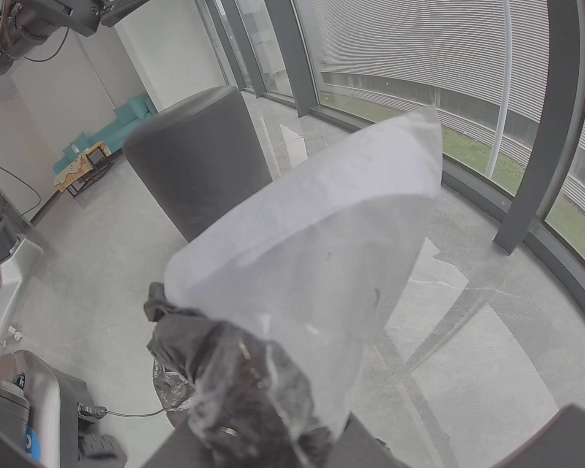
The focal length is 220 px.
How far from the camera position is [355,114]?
3.626 feet

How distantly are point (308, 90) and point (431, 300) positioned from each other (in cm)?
143.2

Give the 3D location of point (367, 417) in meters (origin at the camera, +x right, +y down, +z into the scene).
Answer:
(0.141, 0.322, 0.311)

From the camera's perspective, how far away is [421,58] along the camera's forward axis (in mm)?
569

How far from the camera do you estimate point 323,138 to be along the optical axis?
1094 mm

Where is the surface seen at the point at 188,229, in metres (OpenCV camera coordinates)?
(-0.263, -0.011, 0.519)

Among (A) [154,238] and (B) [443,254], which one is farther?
(A) [154,238]

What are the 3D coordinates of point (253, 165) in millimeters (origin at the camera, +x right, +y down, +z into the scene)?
(-85, -150, 465)

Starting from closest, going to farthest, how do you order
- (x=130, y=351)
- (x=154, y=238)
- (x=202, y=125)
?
1. (x=202, y=125)
2. (x=130, y=351)
3. (x=154, y=238)

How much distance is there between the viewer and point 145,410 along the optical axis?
35.7 cm

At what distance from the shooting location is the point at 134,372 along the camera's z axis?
435mm

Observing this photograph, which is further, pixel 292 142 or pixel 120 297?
pixel 292 142

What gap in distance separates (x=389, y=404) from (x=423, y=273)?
294 mm

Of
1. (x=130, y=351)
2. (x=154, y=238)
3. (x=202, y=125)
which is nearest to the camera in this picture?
(x=202, y=125)

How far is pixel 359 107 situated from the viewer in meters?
1.048

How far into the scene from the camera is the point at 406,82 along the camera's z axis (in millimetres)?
691

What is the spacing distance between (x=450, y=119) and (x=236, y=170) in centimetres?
72.2

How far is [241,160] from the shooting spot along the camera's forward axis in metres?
0.433

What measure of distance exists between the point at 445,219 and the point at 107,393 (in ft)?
3.546

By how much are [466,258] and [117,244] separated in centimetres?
142.1

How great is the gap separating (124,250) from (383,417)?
1.154 m

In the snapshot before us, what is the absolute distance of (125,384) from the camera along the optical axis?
0.414 m

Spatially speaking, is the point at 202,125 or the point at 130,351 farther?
the point at 130,351
